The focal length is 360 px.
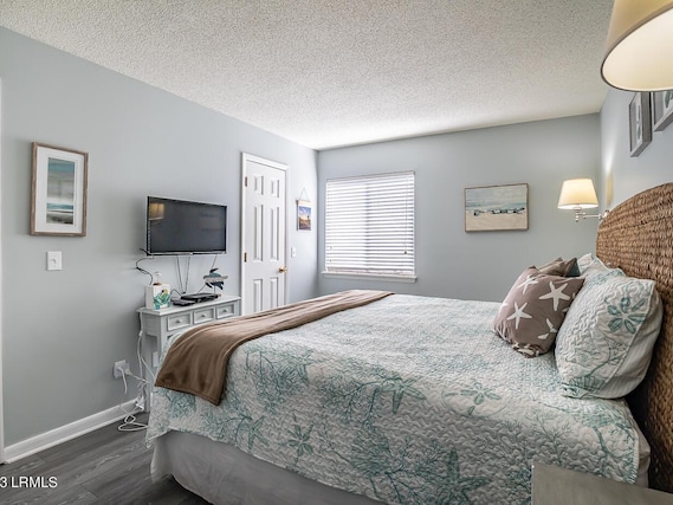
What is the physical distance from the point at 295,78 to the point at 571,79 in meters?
2.23

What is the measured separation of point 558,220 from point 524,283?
2.48 metres

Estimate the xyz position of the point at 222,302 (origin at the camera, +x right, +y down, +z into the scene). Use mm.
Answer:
(-975, 428, 3152)

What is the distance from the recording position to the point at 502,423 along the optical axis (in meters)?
1.08

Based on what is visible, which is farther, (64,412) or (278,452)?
(64,412)

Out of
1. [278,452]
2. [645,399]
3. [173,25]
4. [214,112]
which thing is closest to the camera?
[645,399]

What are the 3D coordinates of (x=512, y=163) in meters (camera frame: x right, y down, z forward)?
(1.93, -0.97, 3.97)

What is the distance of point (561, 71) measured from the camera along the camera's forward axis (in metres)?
2.78

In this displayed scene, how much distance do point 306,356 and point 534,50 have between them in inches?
99.4

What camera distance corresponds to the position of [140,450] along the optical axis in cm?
232

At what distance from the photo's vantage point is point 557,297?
4.99ft

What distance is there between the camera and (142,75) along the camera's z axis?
2.87 metres

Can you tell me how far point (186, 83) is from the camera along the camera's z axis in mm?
3009

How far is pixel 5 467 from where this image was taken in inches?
84.6

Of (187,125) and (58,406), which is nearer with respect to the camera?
(58,406)

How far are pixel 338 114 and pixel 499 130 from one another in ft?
5.98

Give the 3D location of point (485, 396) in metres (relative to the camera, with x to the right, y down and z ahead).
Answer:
(0.47, 0.46, 1.15)

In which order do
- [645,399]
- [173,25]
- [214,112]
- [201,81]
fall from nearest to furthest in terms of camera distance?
[645,399] < [173,25] < [201,81] < [214,112]

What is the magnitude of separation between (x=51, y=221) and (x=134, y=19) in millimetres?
1385

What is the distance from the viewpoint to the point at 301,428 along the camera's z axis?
1437mm

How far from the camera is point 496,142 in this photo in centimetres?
405

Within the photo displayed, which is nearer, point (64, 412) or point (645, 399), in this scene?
point (645, 399)

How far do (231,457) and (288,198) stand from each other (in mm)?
3385
